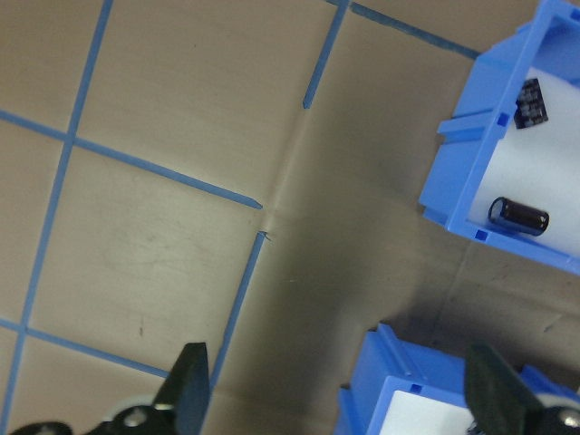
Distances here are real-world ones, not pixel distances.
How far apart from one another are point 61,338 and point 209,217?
0.235m

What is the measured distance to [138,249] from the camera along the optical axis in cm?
48.6

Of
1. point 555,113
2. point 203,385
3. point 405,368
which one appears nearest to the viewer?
point 203,385

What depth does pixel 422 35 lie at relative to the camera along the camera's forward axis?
448 millimetres

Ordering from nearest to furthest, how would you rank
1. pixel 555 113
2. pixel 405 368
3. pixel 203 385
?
pixel 203 385 < pixel 405 368 < pixel 555 113

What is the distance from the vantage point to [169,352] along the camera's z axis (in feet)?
1.659

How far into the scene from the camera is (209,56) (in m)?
0.453

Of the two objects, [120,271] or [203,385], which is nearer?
[203,385]

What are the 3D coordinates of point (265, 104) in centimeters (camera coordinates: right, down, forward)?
(-3.1, -12.4, 46.1)

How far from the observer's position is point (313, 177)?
47.3 cm

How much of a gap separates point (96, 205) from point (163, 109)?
134mm

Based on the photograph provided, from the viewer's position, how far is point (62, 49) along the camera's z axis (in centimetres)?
45.1

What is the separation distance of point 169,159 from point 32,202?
0.166 metres

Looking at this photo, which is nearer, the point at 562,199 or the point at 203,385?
the point at 203,385

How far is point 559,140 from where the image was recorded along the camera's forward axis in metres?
0.458

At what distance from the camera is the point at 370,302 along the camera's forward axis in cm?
49.6

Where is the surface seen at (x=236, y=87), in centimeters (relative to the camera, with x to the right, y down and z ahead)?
(-6.3, -14.2, 45.8)

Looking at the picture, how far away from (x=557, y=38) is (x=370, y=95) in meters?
0.177

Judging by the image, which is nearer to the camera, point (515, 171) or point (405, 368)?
point (405, 368)

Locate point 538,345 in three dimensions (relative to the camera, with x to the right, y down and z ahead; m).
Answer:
(0.294, 0.154, 0.503)

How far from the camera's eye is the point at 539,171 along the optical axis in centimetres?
46.3

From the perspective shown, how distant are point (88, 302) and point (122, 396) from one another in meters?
0.126

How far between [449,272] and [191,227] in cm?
30.4
